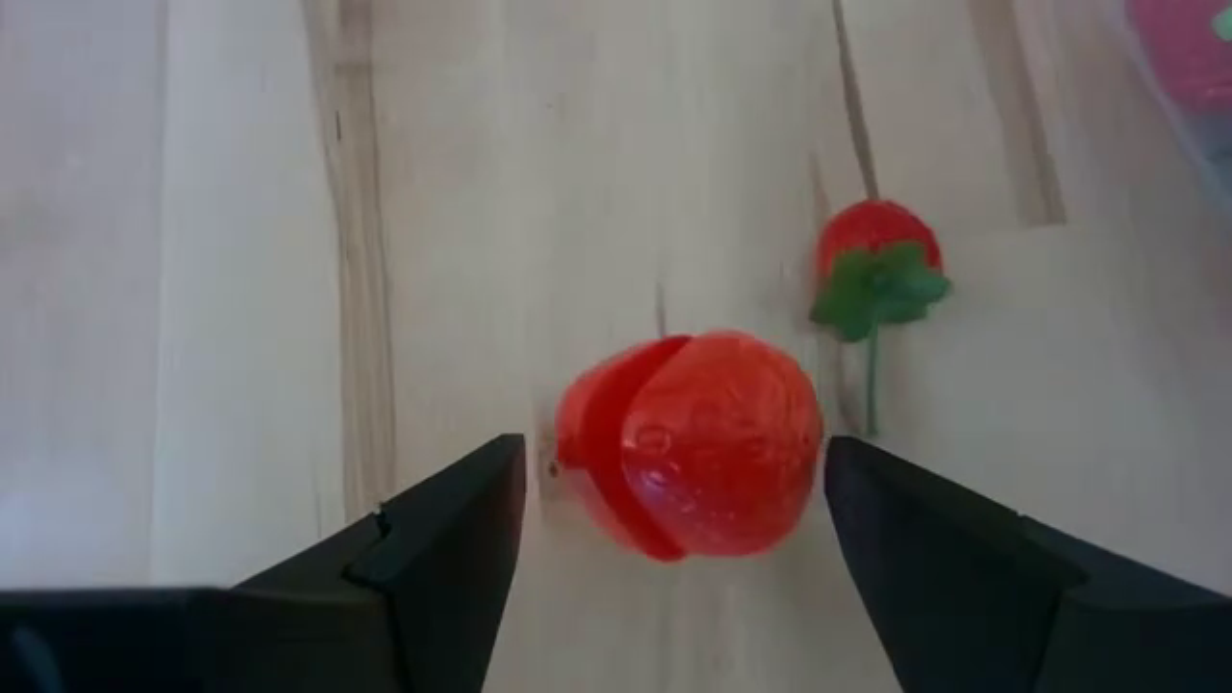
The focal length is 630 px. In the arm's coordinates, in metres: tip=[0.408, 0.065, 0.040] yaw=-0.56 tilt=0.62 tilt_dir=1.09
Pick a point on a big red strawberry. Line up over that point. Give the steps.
Big red strawberry: at (695, 472)
Spot straight below the gripper: (678, 461)
Gap right in the picture ≈ 0.002 m
Gap up in the picture ≈ -0.003 m
Picture right, in the arm's axes = (cos(yaw), sin(yaw)) = (cos(-0.56), sin(-0.56)) = (0.847, -0.531)
Picture up, in the arm's axes = (-sin(yaw), cos(yaw)) = (0.531, 0.847)
Move = gap right × picture right + gap up × picture up = 0.002 × (0.847, -0.531) + (-0.003) × (0.531, 0.847) = (0.000, -0.004) m
New position = tip + move = (0.408, 0.065) + (0.000, -0.004) = (0.408, 0.061) m
Distance to move = √(0.000² + (-0.004)²) = 0.004 m
Already lined up (within 0.02 m)? 0.004 < 0.02, so yes
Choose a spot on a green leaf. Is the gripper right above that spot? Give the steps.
Green leaf: at (876, 251)
Spot straight below the gripper: (678, 461)
Gap right in the picture ≈ 0.042 m
Gap up in the picture ≈ 0.044 m
Picture right, in the arm's axes = (cos(yaw), sin(yaw)) = (cos(-0.56), sin(-0.56)) = (0.847, -0.531)
Picture up, in the arm's axes = (-sin(yaw), cos(yaw)) = (0.531, 0.847)
Move = gap right × picture right + gap up × picture up = 0.042 × (0.847, -0.531) + 0.044 × (0.531, 0.847) = (0.059, 0.015) m
New position = tip + move = (0.408, 0.065) + (0.059, 0.015) = (0.467, 0.080) m
Distance to move = √(0.059² + 0.015²) = 0.061 m
Lined up (within 0.02 m)? 0.061 ≥ 0.02, so no
